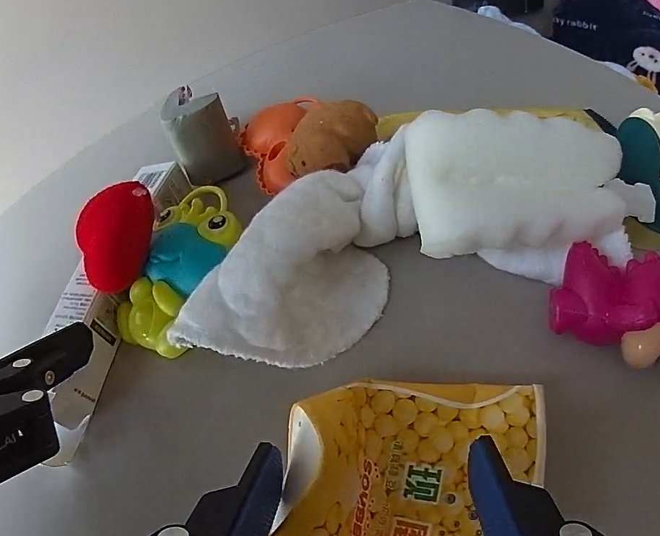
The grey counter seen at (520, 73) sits 28.8 cm from the camera.
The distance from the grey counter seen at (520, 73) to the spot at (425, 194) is 21.9 cm.
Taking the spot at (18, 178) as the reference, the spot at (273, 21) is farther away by 5.6 cm.
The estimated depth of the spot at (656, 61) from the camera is 36.0 cm.
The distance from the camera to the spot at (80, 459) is 16.1 cm.
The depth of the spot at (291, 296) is 14.9 cm.
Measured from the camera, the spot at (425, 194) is 14.3 cm away.
